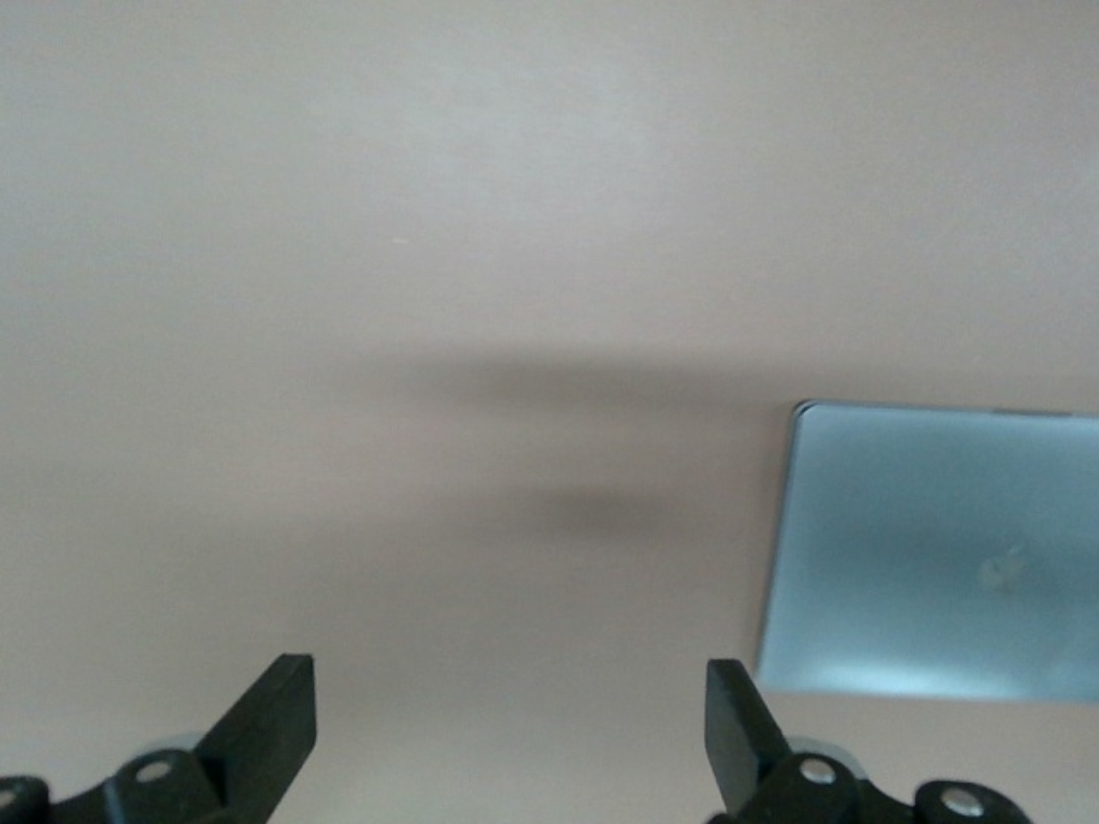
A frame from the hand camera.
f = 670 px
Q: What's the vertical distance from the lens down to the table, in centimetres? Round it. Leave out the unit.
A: 41
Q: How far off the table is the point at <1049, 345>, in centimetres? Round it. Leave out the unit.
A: 0
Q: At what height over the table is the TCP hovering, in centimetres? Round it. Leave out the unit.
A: 27
